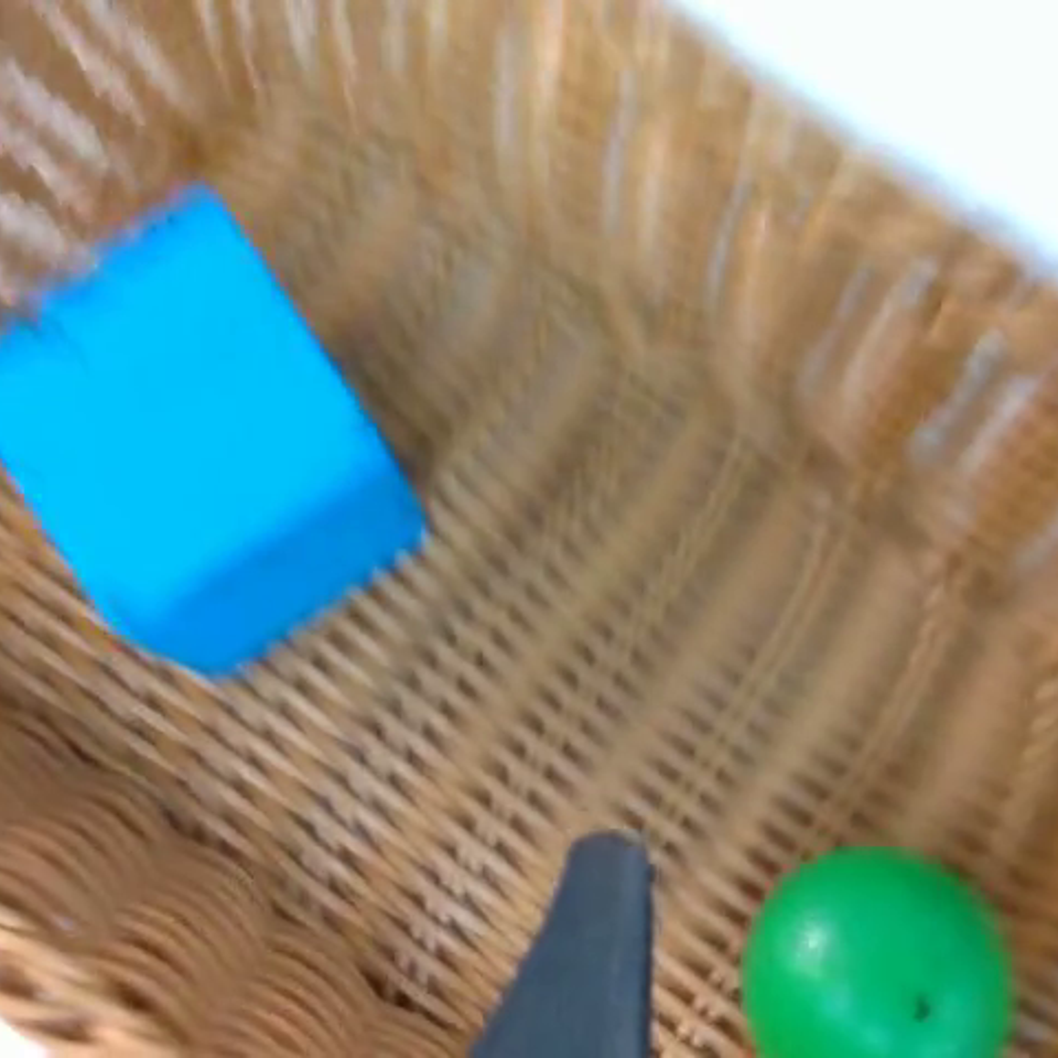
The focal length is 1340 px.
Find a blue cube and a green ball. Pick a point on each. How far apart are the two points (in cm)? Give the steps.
Blue cube: at (188, 433), depth ≈ 21.3 cm
Green ball: at (876, 959), depth ≈ 21.9 cm
Difference in the image plane ≈ 13.9 cm
Depth difference = 21.9 - 21.3 = 0.6 cm
Total distance = √(difference in the image plane² + depth difference²) = √(13.9² + 0.6²) = 13.9 cm
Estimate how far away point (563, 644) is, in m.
0.263
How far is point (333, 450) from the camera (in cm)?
21.3
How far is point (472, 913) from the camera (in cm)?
25.5
